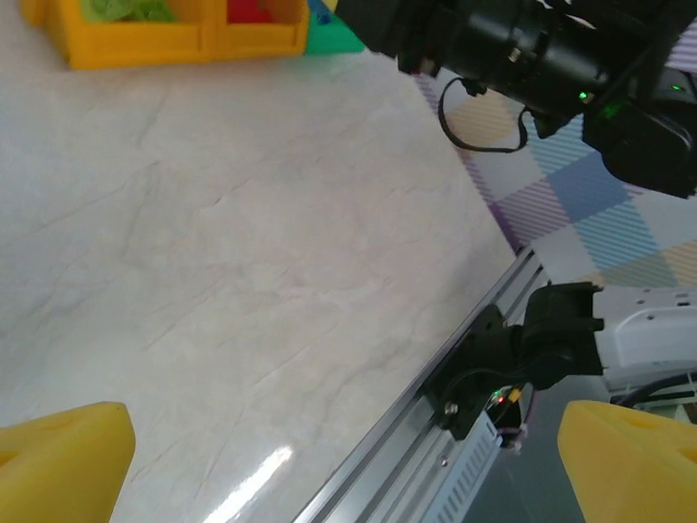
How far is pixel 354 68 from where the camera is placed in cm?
56.9

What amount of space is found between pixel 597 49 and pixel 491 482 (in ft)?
1.34

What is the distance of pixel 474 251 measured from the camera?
60.2cm

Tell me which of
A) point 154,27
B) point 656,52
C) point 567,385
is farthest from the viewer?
point 567,385

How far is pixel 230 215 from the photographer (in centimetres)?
35.8

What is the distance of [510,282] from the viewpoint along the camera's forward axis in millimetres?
636

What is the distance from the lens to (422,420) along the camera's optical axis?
41.7 cm

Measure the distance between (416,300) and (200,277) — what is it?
0.25 m

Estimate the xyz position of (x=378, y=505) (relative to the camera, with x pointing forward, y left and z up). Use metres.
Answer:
(0.350, -0.030, -0.199)

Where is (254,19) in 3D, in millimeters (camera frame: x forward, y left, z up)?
(438, 91, 252)

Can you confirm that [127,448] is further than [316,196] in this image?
No

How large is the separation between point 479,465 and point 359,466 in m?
0.17

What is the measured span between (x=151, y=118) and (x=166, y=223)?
0.09 meters

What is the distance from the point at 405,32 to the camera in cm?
24.8

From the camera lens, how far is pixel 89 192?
0.29 meters

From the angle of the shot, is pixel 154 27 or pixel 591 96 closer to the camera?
pixel 591 96

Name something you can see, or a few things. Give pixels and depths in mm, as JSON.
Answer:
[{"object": "marbled table", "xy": [218, 272], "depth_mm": 332}]

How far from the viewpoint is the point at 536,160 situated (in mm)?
681
